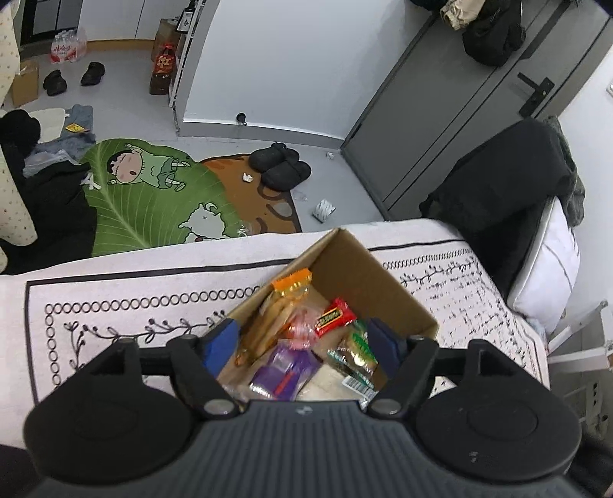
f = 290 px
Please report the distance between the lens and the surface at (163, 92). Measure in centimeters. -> 115.0 centimeters
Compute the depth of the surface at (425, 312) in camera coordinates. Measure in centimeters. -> 27.0 centimeters
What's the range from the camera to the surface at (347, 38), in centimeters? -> 94.4 centimeters
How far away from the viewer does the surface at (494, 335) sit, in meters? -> 0.440 meters
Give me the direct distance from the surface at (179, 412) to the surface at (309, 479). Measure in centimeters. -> 3.3 centimeters
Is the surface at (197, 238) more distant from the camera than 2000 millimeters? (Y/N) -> N
